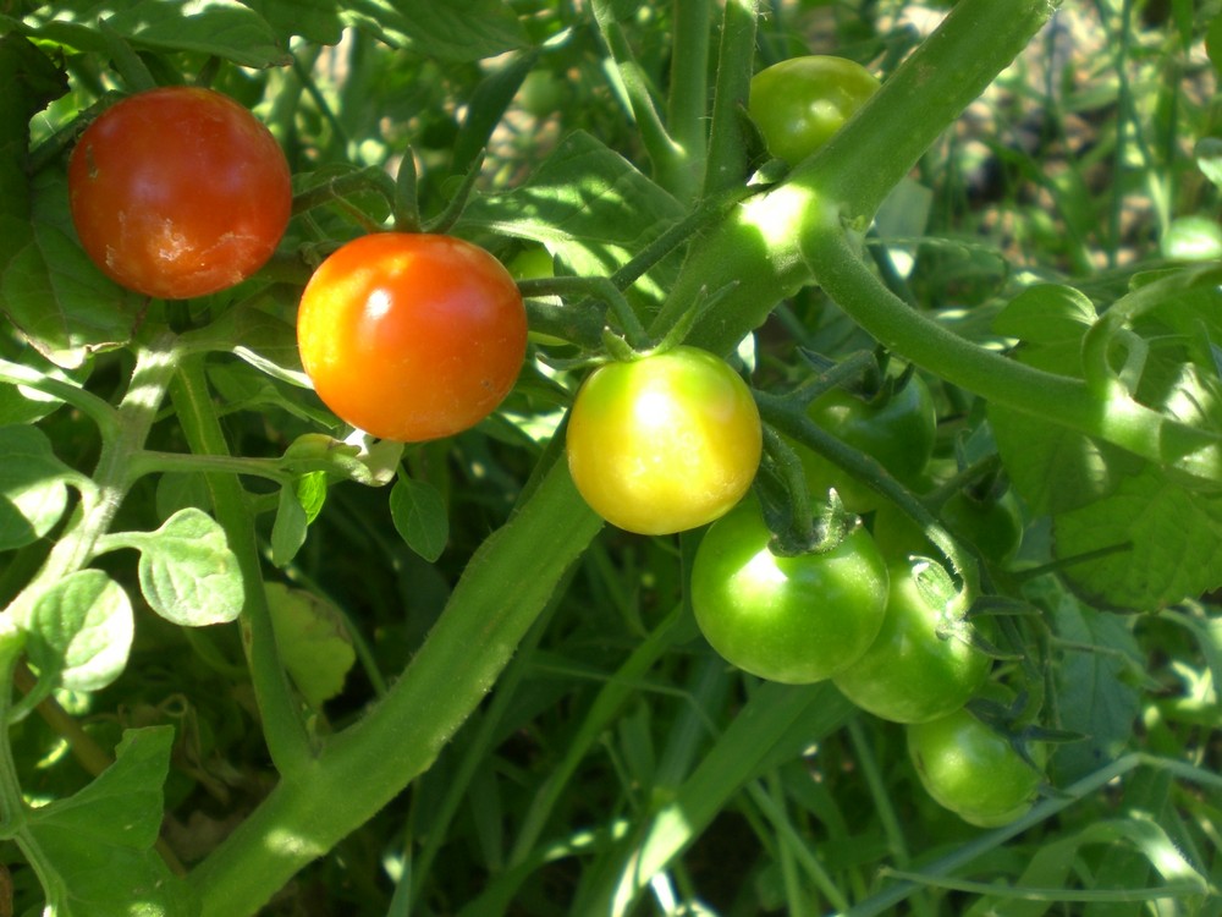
[INFO] distance camera to the green leaf located at column 583, row 209: 27.6 cm
[INFO] camera-to-point column 730, row 589 distance: 26.6 cm
[INFO] sensor-to-unripe green tomato located at column 786, row 600 distance: 26.1 cm
[INFO] estimated depth of point column 352, row 752: 28.4 cm
[INFO] direct distance point column 352, row 752–the unripe green tomato located at column 786, row 600: 6.9 cm
